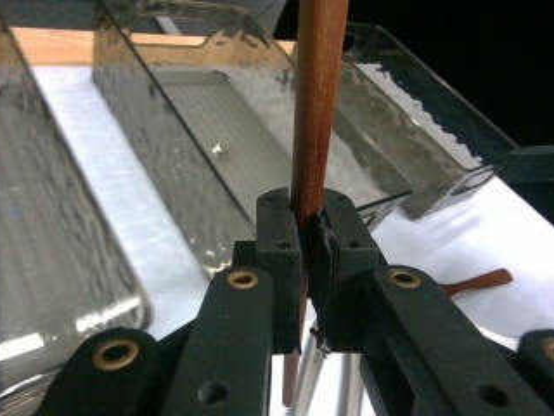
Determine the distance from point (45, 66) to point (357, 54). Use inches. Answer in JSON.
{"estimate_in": 15.9}
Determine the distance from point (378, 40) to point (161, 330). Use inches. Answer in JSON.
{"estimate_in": 19.0}
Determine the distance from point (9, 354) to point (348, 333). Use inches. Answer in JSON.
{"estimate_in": 7.3}
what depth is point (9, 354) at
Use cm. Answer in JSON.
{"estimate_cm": 18.2}
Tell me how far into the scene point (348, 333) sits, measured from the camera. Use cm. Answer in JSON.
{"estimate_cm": 8.3}
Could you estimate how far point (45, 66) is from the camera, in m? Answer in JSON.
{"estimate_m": 0.327}
